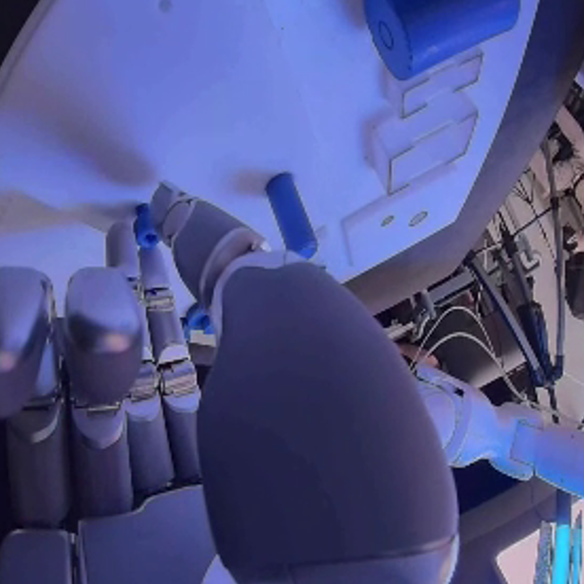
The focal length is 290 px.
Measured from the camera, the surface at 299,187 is 184 mm away.
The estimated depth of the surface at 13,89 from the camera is 57 mm.
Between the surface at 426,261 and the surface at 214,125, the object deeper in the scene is the surface at 426,261.
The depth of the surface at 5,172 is 74 mm.
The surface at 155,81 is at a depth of 89 mm.
